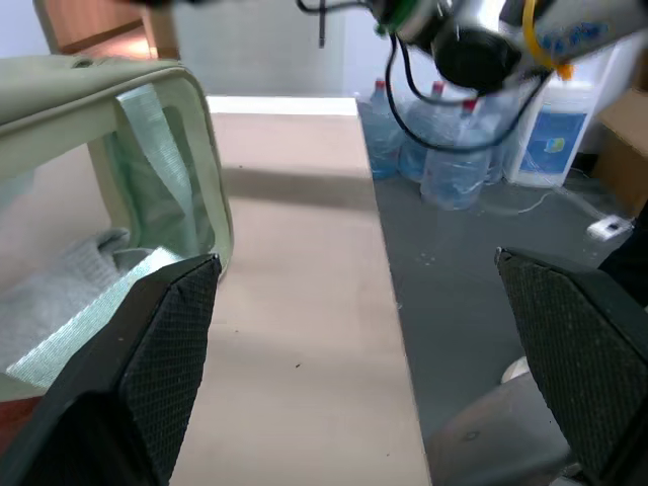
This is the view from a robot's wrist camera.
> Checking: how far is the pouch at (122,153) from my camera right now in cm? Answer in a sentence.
From the lens, the pouch at (122,153) is about 22.9 cm away.
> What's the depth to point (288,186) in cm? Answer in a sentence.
In this image, the depth of point (288,186) is roughly 42.3 cm.
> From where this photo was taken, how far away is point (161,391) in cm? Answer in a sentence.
From the viewpoint of this photo, point (161,391) is 6.6 cm away.
